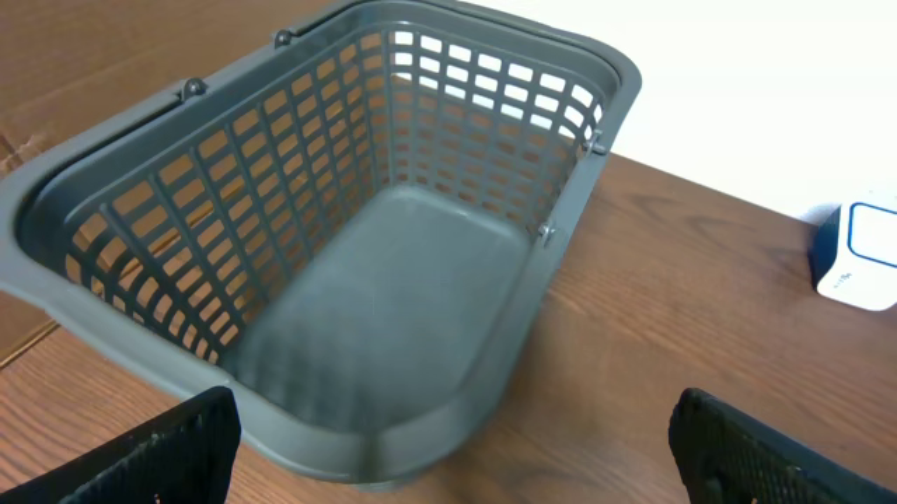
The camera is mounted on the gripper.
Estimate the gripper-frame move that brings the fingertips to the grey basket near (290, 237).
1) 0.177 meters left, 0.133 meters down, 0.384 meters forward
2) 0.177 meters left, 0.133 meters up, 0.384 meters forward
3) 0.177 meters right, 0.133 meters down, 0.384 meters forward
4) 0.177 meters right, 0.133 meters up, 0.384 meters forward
1
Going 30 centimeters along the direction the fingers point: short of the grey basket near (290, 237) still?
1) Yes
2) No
1
